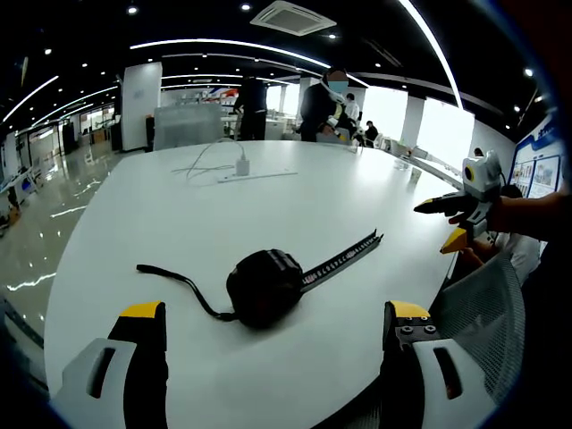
### For the log: distance between the table near (x=308, y=179) and the case near (x=265, y=286) (inches)? Format: JSON
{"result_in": 20.5}

### how far away is the point at (x=304, y=55) from the camera in this shot
[inches] Format: JSON
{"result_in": 144.2}

### ok so the point at (x=399, y=173) and the case near (x=265, y=286), which one is further away from the camera in this shot
Format: JSON
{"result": "point at (x=399, y=173)"}

### Is the table near (x=308, y=179) less than 18 inches from the camera? Format: JSON
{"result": false}

### does the point at (x=256, y=224) exceed 22 inches in distance from the camera
Format: JSON
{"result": false}

### Tell me the distance between the camera and the point at (x=410, y=240). [inches] Format: JSON
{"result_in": 15.5}

### What's the camera's distance to the point at (x=131, y=175) (inches)? Format: JSON
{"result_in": 21.2}

### From the camera, how far is the point at (x=424, y=138) (inches)? Format: JSON
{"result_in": 151.7}

